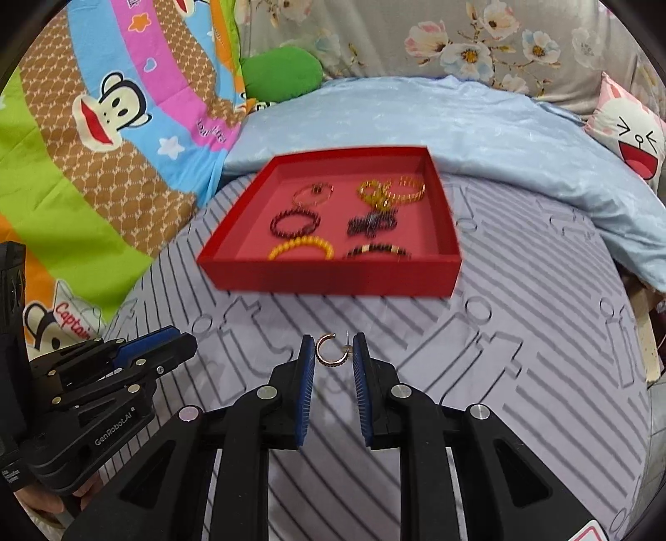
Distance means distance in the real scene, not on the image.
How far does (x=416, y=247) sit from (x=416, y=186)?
0.422 ft

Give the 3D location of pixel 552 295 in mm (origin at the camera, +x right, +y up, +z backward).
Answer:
(219, -15, -190)

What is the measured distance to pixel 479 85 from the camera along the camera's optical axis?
68.0cm

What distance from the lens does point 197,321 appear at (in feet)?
0.80

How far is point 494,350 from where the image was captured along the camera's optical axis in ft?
0.57

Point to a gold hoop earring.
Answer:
[332, 351]

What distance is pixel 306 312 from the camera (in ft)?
0.76

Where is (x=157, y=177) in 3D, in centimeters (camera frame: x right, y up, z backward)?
(-34.4, 20.0, -38.6)

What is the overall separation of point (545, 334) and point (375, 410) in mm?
199

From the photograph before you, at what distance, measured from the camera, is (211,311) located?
25.1 centimetres

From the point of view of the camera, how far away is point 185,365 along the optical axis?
212 millimetres

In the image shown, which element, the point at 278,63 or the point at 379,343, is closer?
the point at 379,343

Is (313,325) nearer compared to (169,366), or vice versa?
(169,366)

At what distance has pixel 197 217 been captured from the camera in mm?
388

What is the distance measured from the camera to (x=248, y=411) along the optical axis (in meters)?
0.07

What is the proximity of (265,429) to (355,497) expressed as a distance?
12.2 centimetres

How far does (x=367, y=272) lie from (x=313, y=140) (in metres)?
0.34

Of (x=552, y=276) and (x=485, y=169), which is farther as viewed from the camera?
(x=485, y=169)
